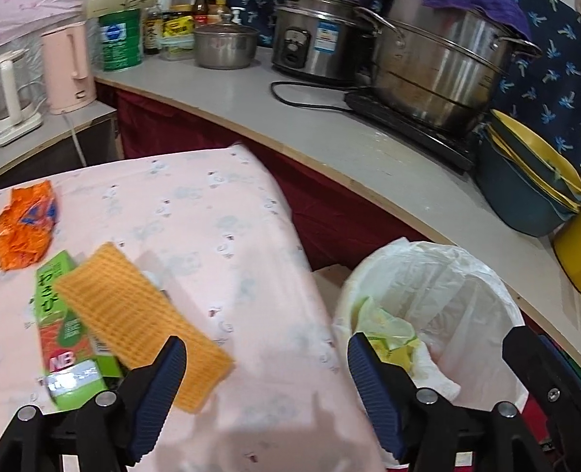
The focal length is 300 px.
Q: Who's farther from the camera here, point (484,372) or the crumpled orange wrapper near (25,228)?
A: Point (484,372)
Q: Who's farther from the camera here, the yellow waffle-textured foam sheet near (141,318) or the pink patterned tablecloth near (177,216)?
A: The pink patterned tablecloth
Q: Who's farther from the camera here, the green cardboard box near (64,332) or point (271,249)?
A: Point (271,249)
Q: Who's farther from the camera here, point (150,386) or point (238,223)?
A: Point (238,223)
